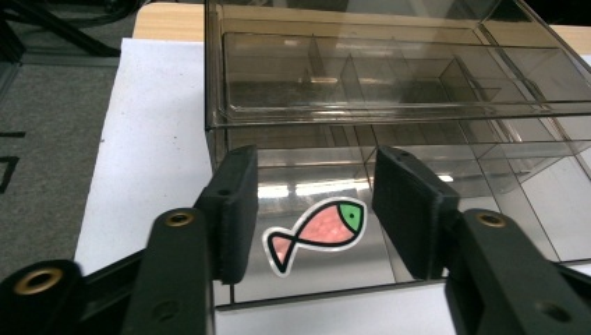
What's the depth of the fish sticker in this frame? Round it. Answer in a sentence. The distance between the lens and the fish sticker is 0.13 m.
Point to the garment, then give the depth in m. The camera can't see the garment from here.
